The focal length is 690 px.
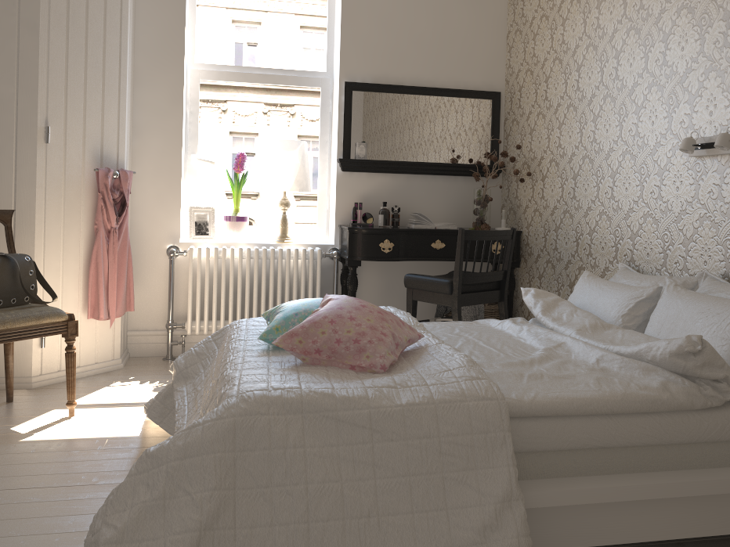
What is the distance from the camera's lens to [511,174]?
444 cm

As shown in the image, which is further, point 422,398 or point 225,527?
point 422,398

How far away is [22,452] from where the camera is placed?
8.83ft

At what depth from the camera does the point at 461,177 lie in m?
4.54

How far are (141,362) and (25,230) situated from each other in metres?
1.06

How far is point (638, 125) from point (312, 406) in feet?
7.03

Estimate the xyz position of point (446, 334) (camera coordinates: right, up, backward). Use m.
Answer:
(0.31, -0.23, -2.67)

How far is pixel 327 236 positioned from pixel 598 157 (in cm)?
194

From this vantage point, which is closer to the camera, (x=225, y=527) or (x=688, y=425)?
(x=225, y=527)

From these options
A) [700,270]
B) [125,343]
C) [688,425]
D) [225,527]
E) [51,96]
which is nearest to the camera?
[225,527]

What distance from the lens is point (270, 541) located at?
62.4 inches

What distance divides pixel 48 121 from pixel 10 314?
1.10 metres

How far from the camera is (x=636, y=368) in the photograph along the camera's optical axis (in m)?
2.07

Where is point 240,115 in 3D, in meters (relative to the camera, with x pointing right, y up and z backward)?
(-0.82, 1.03, -4.46)

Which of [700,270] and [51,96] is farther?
[51,96]

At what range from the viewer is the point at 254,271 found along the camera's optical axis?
4181 millimetres

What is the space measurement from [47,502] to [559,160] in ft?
9.53

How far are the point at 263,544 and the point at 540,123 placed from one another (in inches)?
123

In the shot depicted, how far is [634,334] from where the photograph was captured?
2.35 m

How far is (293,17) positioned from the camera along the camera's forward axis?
14.7 feet

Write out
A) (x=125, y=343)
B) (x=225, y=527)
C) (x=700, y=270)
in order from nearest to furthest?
(x=225, y=527), (x=700, y=270), (x=125, y=343)

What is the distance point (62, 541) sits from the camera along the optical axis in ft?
6.69

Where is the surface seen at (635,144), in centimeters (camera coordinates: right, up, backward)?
(123, 59, -307)
